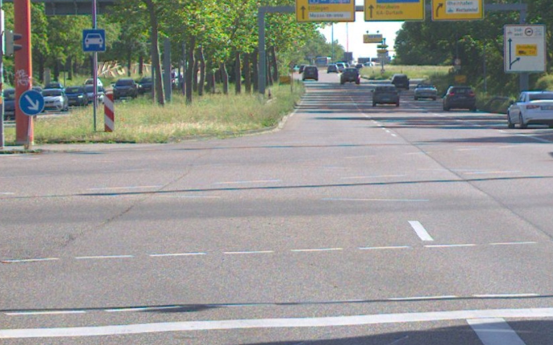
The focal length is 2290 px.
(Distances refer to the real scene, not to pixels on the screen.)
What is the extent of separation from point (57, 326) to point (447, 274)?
201 inches

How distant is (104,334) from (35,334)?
43 cm

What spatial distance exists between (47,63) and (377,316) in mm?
43773

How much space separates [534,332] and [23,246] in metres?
8.93

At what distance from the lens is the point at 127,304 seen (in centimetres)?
1630

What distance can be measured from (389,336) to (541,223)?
11.4m

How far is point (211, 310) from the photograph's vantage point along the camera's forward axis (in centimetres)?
1567

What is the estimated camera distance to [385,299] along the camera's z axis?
16.7 metres

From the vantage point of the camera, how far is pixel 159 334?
46.6 ft

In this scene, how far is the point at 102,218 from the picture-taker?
1036 inches

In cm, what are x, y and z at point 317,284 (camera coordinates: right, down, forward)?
(32, 88, 1807)

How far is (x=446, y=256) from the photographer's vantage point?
20948 millimetres

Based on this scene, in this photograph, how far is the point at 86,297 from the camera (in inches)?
665

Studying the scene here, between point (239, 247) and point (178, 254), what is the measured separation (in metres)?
1.01

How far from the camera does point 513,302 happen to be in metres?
16.3

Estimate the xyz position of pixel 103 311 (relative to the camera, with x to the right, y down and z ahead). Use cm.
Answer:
(-118, 94, 1567)

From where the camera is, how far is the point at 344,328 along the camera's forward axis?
14.6 metres

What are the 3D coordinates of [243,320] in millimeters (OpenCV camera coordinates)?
(-212, 961, 15015)
